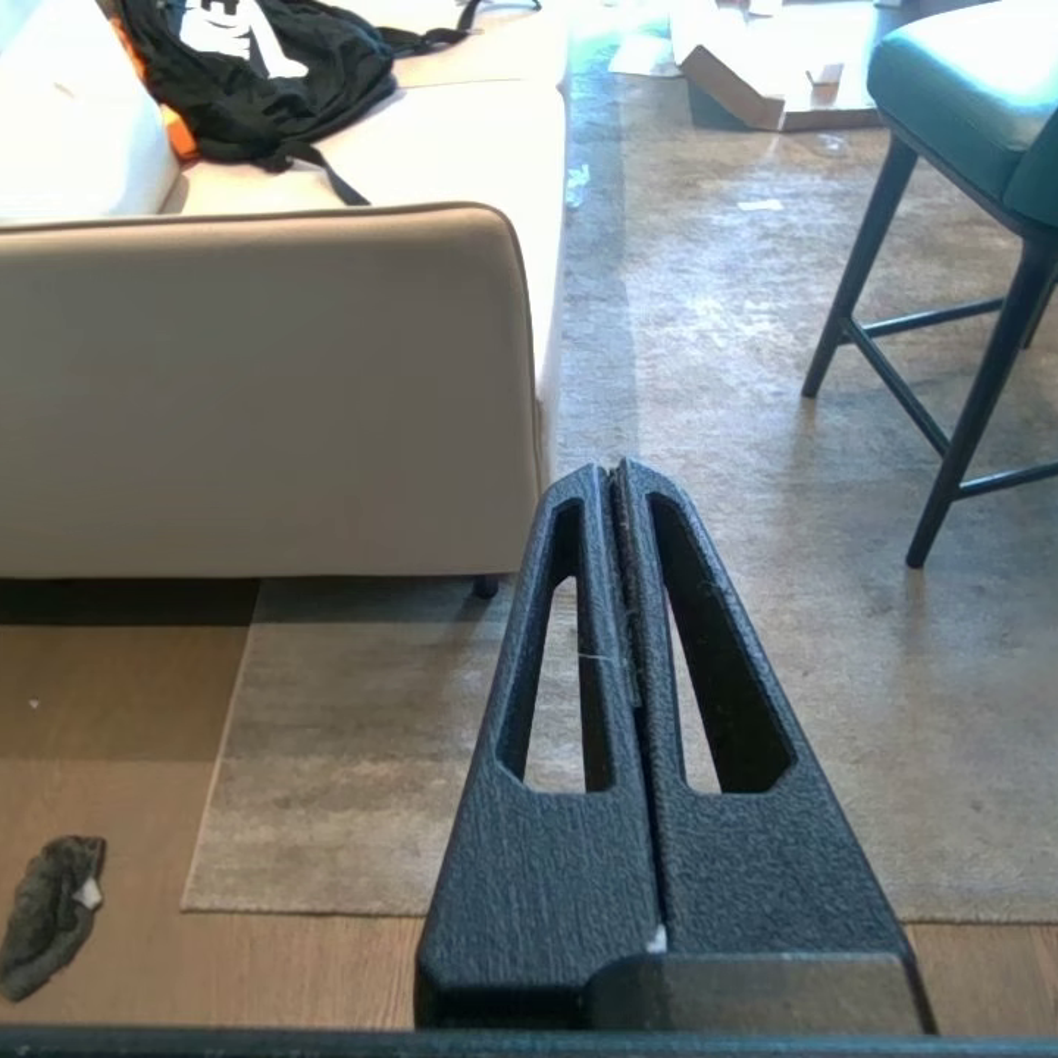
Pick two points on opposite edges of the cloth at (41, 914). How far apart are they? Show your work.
Real span: about 10.2 cm
Endpoints: (11, 906), (91, 929)
Span in the image = sqrt((91 - 11)^2 + (929 - 906)^2) = 83 px
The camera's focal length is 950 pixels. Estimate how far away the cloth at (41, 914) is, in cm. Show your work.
Distance = focal length * real span / span in the image = 950 * 10.2 / 83 = 116.7 cm
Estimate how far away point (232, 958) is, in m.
1.095
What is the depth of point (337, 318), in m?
0.894
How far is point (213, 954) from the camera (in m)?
1.099
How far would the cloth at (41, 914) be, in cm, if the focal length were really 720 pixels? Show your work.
Distance = focal length * real span / span in the image = 720 * 10.2 / 83 = 88.5 cm
